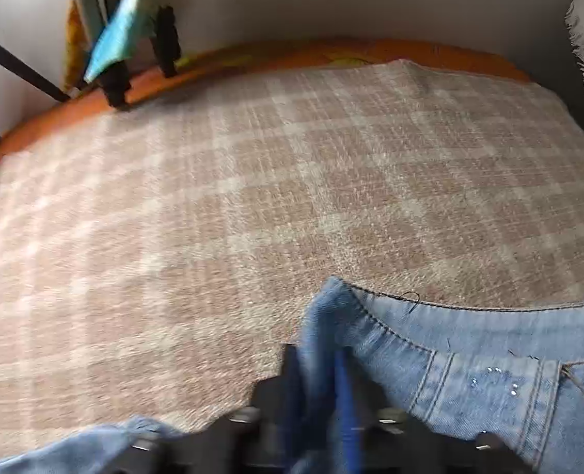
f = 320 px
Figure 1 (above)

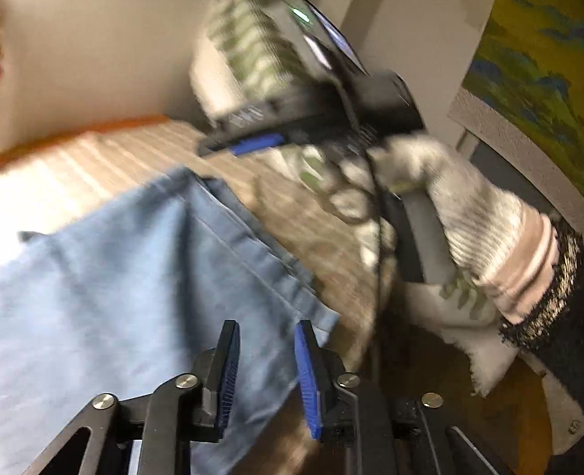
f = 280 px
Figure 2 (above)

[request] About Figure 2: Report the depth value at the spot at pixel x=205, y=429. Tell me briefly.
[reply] It's roughly 5.8 cm from the lens.
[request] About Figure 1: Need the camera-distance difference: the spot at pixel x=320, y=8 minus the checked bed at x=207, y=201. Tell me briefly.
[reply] It's 11.9 cm deeper.
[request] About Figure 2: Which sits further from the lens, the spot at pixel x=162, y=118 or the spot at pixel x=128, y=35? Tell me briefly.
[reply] Farther: the spot at pixel x=162, y=118
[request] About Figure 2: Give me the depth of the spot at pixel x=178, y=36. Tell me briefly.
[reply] Its depth is about 43.9 cm.
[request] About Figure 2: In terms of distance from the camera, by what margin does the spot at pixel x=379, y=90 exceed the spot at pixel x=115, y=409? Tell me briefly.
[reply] I'd say 7.6 cm.
